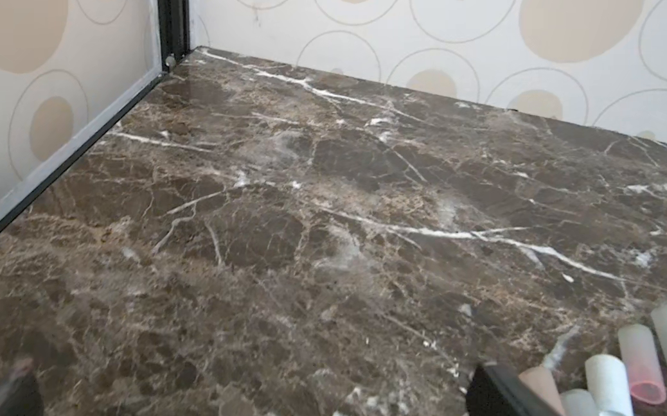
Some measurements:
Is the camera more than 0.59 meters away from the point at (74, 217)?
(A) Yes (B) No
B
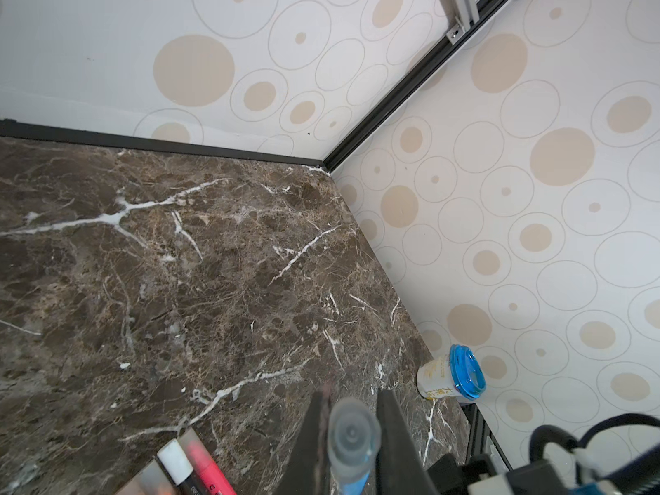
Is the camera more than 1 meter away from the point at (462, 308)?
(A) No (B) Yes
A
